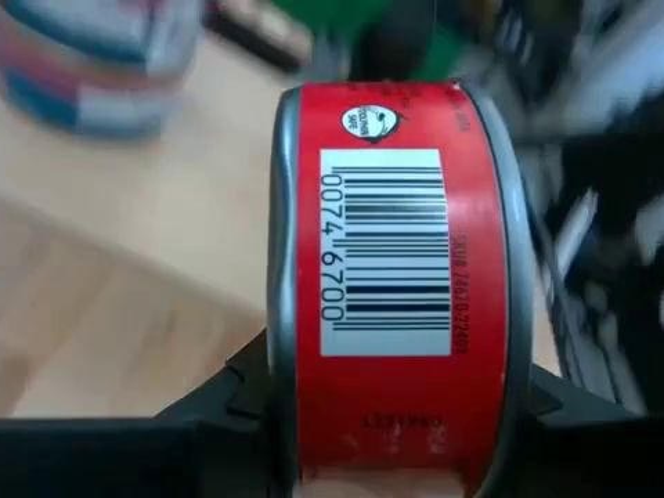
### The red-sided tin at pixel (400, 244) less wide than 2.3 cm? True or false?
false

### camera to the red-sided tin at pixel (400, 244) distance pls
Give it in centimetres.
6.4 cm or so.

